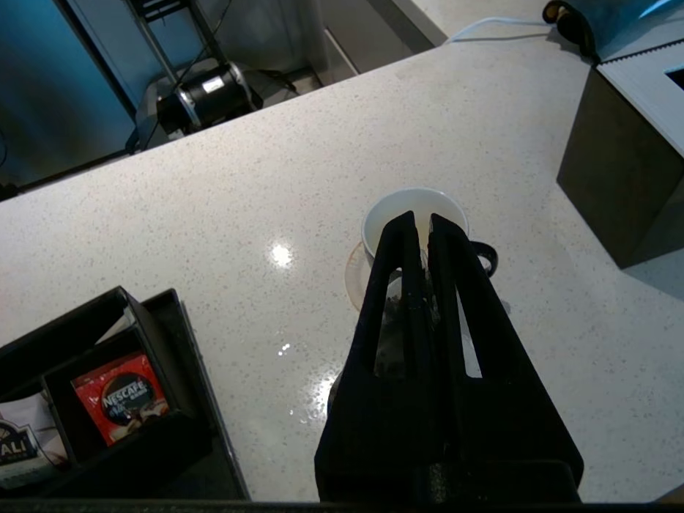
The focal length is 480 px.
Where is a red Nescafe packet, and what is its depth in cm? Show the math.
Pixel: (119, 389)
Edges: (89, 413), (155, 376)
Apparent span = √((155 − 89)² + (413 − 376)²) = 76 px
Real span ≈ 6.4 cm
Depth = focal length × real span / apparent span = 480 × 6.4 / 76 = 40.4 cm
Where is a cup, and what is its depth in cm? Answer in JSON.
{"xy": [425, 200], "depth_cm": 43.2}
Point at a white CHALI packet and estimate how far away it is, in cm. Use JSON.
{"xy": [1, 437], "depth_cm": 36.9}
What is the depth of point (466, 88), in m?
0.63
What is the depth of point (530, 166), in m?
0.56
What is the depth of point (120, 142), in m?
1.83
